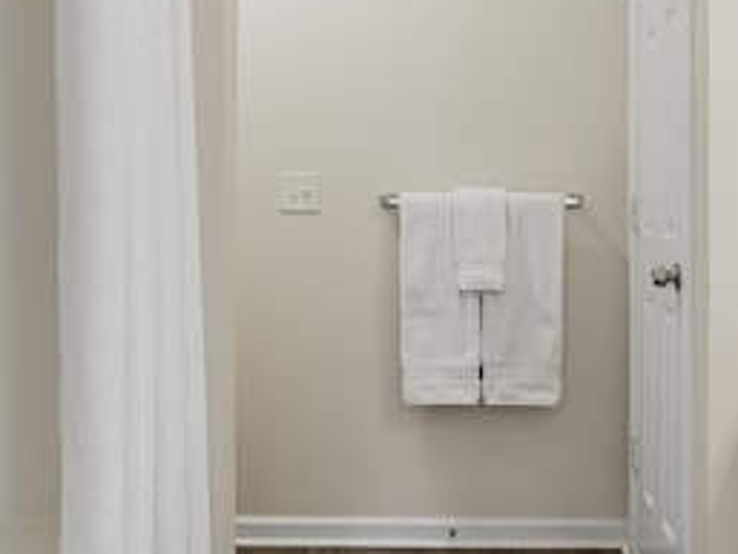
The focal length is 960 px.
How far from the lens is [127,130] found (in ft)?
5.06

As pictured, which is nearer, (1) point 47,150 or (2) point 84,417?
(2) point 84,417

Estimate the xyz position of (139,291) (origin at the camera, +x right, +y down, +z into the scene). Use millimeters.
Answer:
(-357, 19, 1587)

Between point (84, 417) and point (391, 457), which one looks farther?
point (391, 457)

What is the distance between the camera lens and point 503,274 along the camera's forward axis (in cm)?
295

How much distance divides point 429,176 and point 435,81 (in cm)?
30

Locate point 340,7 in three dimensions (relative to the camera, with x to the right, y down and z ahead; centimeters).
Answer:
(-9, -86, 302)

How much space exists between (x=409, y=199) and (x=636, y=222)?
0.70m

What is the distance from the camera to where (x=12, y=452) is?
6.83ft

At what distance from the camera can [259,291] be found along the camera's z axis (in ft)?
10.3

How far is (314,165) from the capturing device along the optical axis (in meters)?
3.08

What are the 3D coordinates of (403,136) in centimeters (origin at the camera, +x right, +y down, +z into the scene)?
(12, -45, 304)

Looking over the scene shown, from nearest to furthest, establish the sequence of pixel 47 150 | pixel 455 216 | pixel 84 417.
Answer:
pixel 84 417
pixel 47 150
pixel 455 216

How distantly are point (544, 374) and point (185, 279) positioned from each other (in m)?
1.49

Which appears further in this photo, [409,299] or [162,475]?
[409,299]

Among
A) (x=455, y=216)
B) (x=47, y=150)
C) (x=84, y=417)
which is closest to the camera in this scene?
(x=84, y=417)

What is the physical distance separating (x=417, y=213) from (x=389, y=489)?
0.88 meters

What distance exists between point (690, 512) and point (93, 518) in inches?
48.9

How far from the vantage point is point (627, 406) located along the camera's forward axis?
302 cm

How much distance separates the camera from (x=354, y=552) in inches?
121

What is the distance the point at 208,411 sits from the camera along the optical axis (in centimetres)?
207

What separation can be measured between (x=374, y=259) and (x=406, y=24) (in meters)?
0.75

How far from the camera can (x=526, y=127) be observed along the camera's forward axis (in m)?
3.00
